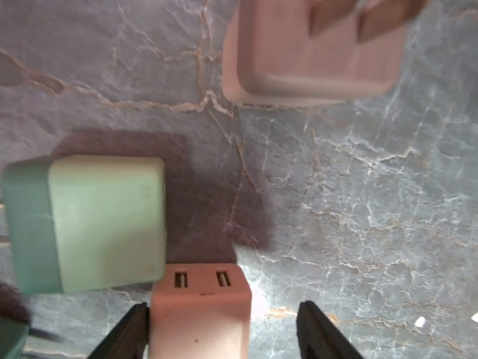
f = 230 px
[request] Lateral shift needed to align the end effector with the pink plug?
[reply] Left 0.009 m
[request] How far back from the lens is the pink plug?
[reply] 0.086 m
